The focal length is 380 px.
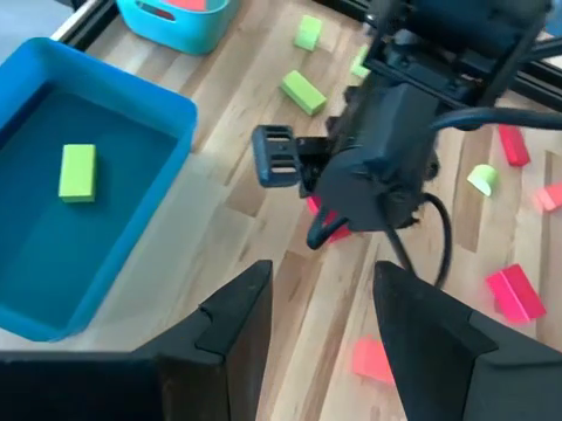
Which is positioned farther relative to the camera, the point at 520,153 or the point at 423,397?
the point at 520,153

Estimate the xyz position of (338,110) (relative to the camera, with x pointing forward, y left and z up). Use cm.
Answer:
(51.1, -7.9, 13.5)

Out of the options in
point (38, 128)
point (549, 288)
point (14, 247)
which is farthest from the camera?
point (549, 288)

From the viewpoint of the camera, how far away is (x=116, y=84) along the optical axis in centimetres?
41.0

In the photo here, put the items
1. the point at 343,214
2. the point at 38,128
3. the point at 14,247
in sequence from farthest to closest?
the point at 38,128
the point at 14,247
the point at 343,214

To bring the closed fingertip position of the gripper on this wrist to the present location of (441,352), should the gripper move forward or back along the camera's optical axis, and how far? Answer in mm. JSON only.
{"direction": "back", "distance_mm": 42}

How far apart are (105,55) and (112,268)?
0.285 m

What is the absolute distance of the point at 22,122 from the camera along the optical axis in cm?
41.6

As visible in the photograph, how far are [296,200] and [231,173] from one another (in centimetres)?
8.2

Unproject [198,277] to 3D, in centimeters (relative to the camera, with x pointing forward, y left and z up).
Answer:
(38.9, 8.4, -6.9)

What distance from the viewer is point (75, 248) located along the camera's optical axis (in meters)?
0.378

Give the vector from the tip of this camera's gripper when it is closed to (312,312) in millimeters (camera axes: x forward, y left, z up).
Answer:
(286, -18, -87)

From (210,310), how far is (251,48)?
51.4 centimetres

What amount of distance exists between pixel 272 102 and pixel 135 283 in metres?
0.278

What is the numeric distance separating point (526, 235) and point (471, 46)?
0.373 m

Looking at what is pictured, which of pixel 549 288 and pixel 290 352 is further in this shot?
pixel 549 288

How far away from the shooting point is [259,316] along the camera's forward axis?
3.20 inches

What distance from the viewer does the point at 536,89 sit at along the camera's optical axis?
580 mm

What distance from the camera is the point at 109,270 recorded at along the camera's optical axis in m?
0.327

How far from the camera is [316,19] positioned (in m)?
0.531

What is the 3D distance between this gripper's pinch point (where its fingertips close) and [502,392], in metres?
0.061

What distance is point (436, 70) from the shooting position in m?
0.215

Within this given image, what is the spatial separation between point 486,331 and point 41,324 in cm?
38.5

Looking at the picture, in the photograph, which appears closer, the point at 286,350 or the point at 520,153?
the point at 286,350

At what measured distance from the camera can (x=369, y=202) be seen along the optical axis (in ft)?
0.773

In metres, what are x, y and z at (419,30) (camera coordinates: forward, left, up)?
(0.212, -0.079, 0.102)

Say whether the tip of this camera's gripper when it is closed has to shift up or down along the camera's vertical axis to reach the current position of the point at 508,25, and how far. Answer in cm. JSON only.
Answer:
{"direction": "up", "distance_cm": 11.8}
